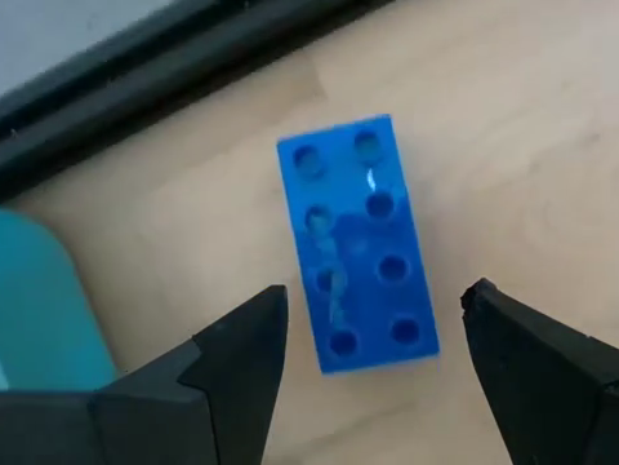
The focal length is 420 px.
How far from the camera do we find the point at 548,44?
0.12 metres

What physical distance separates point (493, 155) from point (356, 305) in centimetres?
6.3

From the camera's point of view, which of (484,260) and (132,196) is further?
(132,196)

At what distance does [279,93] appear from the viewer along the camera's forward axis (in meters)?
0.14

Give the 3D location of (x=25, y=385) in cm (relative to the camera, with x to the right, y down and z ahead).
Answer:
(-6.1, 3.3, 9.3)

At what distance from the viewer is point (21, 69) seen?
160 millimetres

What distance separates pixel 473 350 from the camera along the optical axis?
96 mm

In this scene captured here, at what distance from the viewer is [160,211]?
145mm

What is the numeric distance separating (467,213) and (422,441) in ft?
0.23

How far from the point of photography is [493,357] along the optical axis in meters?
0.09

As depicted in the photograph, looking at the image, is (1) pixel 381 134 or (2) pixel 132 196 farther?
(2) pixel 132 196

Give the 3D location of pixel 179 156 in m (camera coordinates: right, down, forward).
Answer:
(-0.044, -0.026, 0.145)

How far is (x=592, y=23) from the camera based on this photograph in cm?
12.2

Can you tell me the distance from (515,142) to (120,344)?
0.474ft

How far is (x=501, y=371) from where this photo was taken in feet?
0.27

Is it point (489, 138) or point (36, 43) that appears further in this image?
point (36, 43)

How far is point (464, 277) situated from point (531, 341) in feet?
0.18

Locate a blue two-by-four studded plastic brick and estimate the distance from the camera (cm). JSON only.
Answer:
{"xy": [359, 246], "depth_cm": 11.1}
